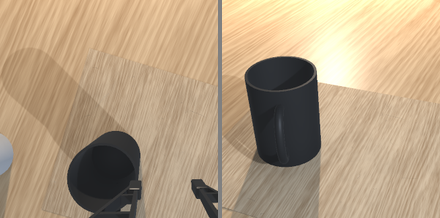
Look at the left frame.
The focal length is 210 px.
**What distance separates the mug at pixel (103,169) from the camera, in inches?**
14.8 in

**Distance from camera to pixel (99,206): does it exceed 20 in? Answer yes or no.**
No

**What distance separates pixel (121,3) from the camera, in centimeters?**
36.8 cm

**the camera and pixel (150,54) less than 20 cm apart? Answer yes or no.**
No

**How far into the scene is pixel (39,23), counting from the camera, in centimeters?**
39.3 cm

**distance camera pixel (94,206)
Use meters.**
0.278 m

